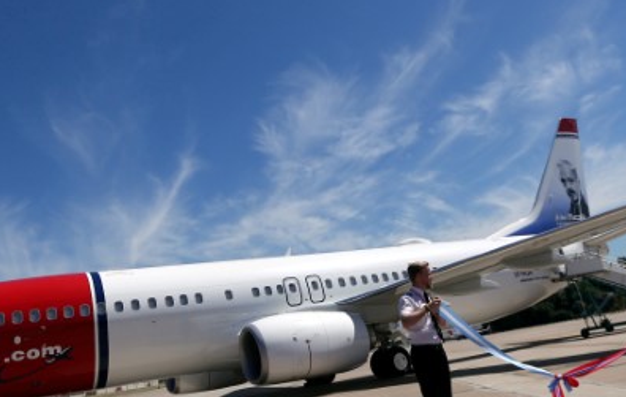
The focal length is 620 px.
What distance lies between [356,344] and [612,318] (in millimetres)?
30925

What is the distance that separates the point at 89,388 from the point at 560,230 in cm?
1047

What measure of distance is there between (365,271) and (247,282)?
3.59 metres

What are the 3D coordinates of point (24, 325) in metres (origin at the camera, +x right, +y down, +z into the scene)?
(-5.91, 2.57, 12.89)

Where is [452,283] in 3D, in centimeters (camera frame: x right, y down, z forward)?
(321, 194, 1463)

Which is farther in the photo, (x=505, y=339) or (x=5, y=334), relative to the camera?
(x=505, y=339)

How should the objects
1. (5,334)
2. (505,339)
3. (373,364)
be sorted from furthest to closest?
1. (505,339)
2. (373,364)
3. (5,334)

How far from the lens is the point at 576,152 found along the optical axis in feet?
80.4

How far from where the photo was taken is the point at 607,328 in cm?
2370

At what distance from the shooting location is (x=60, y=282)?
1372 cm

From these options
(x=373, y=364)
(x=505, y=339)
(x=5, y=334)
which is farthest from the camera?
(x=505, y=339)

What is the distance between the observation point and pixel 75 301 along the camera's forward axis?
13.4 metres

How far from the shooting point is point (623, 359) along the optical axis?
431 inches

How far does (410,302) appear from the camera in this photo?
541 centimetres

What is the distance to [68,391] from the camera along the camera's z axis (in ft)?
43.9

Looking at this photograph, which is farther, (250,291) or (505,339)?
(505,339)

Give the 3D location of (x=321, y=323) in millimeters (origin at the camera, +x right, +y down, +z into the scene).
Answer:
(176, 2696, 13845)

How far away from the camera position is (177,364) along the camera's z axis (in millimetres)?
14230

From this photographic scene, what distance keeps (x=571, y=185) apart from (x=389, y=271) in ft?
34.2

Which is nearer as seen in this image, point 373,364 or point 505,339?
point 373,364

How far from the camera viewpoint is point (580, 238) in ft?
46.6

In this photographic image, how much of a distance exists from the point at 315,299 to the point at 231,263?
2263 millimetres

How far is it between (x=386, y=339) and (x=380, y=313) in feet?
2.36
